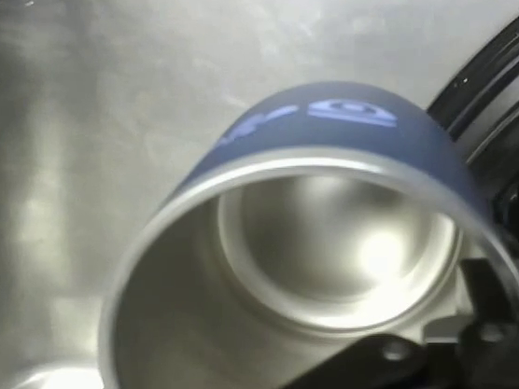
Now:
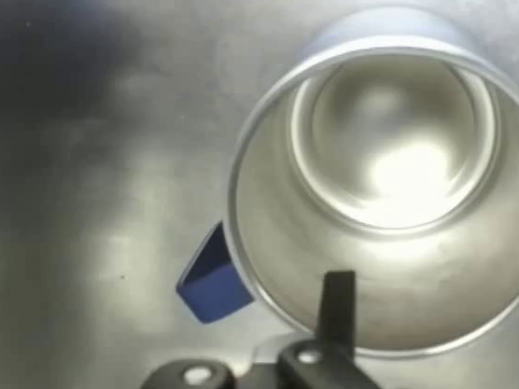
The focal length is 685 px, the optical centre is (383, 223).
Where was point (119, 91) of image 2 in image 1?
[27, 112]
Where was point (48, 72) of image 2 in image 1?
out of view
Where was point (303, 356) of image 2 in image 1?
on the gripper
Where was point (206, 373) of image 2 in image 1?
on the gripper
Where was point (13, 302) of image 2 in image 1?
out of view
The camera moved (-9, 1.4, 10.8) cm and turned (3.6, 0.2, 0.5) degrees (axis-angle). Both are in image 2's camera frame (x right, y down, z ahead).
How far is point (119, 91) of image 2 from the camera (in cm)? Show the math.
In image 1: (27, 112)
Lens distortion: small
Without the rotation = (27, 112) rotated by (-3.6, -0.2, -0.5) degrees = (26, 159)
Shift in x = 26 - 119 = -93 px
Pixels from centre = 26 - 383 = -357 px
Depth = (focal length * move right - pixels from centre * move ahead) / shift = (685 * (-9) - (-357) * 10.8) / (-93) = (-6165 - (-3855.6)) / (-93) = -2309.4 / (-93) = 24.8 cm
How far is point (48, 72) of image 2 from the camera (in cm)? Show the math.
In image 1: out of view, so can't triangulate
Depth ~ 23.9 cm
